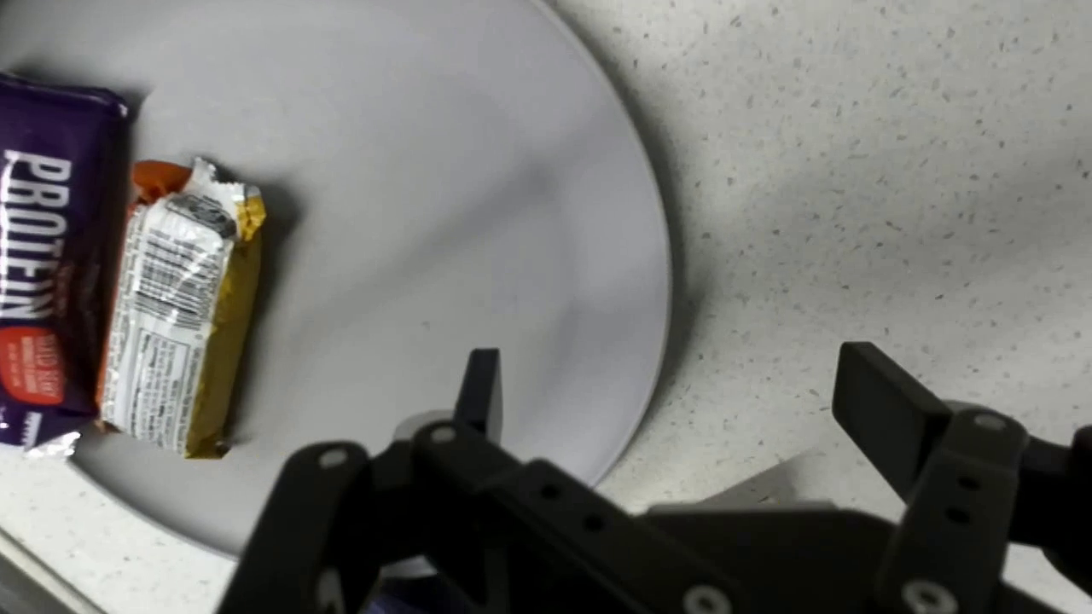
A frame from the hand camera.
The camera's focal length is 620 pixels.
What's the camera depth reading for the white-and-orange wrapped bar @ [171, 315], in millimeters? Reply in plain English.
About 215 millimetres from the camera.
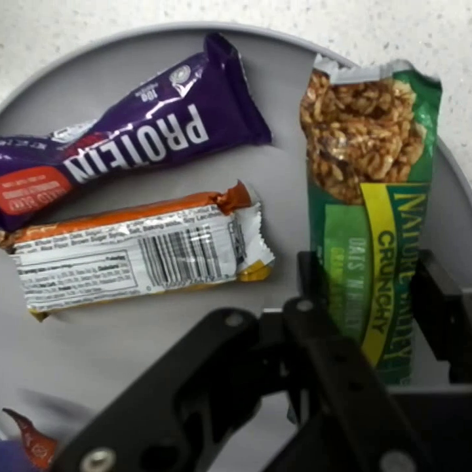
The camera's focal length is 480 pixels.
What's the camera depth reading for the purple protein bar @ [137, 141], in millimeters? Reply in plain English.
About 192 millimetres from the camera.
